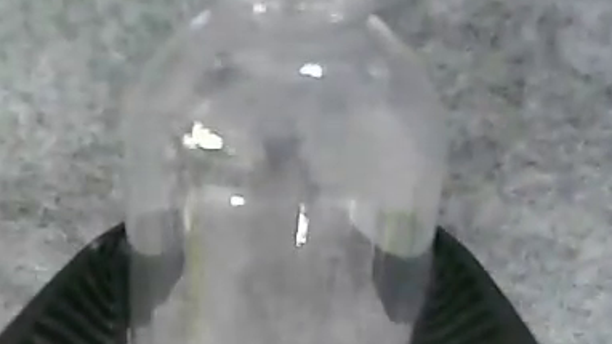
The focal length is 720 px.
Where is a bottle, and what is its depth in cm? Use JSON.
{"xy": [285, 125], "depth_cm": 11.5}
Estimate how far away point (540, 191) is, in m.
0.128
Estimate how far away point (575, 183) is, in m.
0.128
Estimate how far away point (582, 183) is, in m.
0.128
